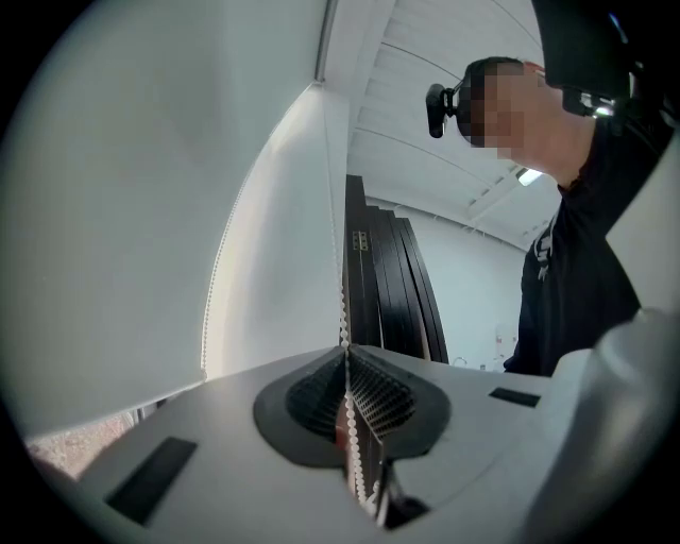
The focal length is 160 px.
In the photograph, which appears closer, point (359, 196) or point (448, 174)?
point (359, 196)

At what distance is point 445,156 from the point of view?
1.252 metres

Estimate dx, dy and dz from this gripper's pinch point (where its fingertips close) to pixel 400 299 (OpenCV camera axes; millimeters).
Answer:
(172, 31, 362)

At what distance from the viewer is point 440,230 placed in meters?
1.898

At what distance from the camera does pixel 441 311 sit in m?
1.505

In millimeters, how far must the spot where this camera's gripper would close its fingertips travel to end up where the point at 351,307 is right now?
216

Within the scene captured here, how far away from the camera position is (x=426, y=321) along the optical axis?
0.467 metres

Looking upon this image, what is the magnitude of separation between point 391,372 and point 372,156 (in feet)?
5.862

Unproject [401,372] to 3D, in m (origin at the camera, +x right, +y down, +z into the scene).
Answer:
(0.030, 0.051, 0.071)

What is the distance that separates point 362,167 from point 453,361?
2243 millimetres

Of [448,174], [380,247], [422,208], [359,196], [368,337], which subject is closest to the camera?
[368,337]

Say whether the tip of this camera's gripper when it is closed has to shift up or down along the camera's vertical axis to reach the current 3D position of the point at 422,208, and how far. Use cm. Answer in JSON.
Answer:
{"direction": "up", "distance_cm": 82.6}

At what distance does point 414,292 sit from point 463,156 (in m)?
1.772

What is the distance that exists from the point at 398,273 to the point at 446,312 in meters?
1.456

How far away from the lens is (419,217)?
6.156ft

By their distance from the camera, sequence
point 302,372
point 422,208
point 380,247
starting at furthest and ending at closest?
point 422,208 > point 380,247 > point 302,372

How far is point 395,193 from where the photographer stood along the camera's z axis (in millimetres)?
1719

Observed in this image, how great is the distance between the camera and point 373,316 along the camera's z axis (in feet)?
1.077

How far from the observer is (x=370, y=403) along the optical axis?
0.083 m

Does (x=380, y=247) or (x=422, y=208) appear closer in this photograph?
(x=380, y=247)

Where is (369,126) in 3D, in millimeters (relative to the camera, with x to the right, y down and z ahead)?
(240, -1257, 1099)

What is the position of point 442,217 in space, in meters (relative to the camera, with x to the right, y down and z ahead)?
(1.426, -0.770, 1.984)

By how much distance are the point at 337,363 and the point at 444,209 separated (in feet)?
7.793

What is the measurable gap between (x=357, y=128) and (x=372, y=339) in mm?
1611

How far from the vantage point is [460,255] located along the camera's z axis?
184.4 cm

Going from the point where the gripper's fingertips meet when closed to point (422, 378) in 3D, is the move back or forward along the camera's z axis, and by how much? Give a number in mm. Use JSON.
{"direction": "back", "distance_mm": 47}

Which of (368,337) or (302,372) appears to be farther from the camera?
(368,337)
